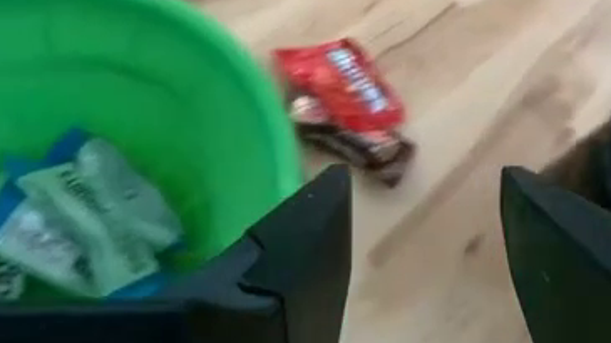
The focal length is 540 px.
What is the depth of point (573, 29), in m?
0.533
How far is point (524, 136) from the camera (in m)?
0.446
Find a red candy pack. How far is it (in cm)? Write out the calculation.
Pixel: (328, 69)
Opposite edges: (302, 46), (397, 126)
Apparent span = sqrt((397 - 302)**2 + (126 - 46)**2) = 124 px
Actual span ~ 8.8 cm
Depth = focal length * actual span / apparent span = 540 * 8.8 / 124 = 38.3 cm
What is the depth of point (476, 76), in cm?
45.3
